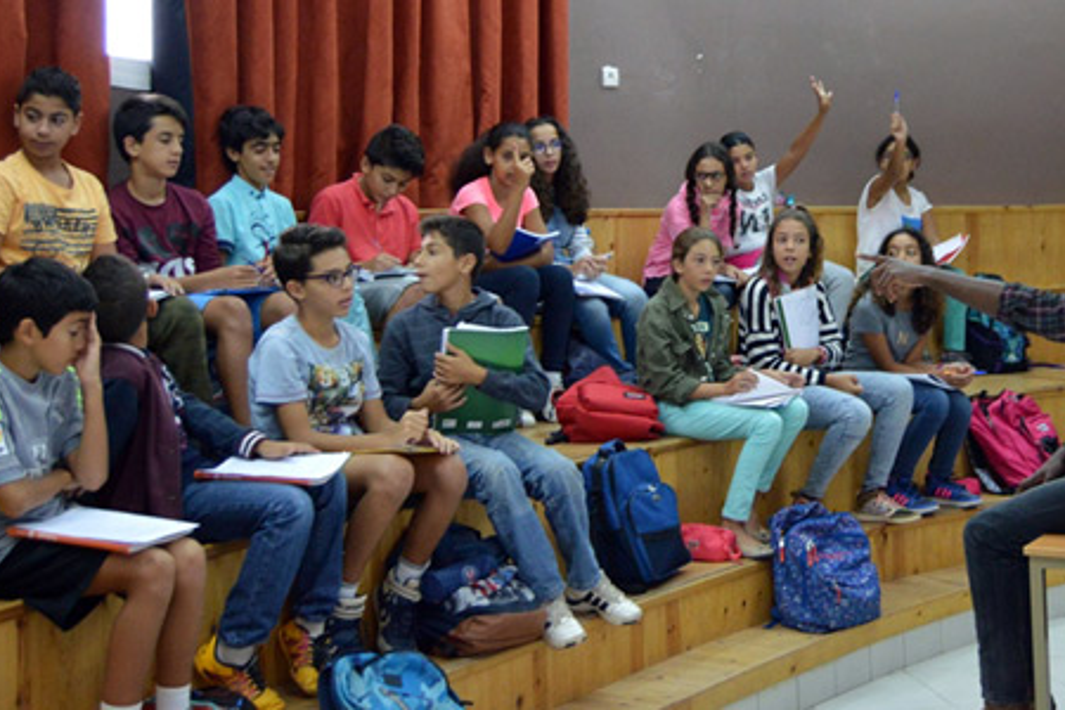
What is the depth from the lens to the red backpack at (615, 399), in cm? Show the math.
Edge pixels: (554, 407), (657, 407)
Real span across the line of sight ~ 32.9 cm
Span in pixels = 657 - 554 = 103 px
Focal length ~ 1550 px
Depth = focal length * real span / span in pixels = 1550 * 32.9 / 103 = 495.1 cm
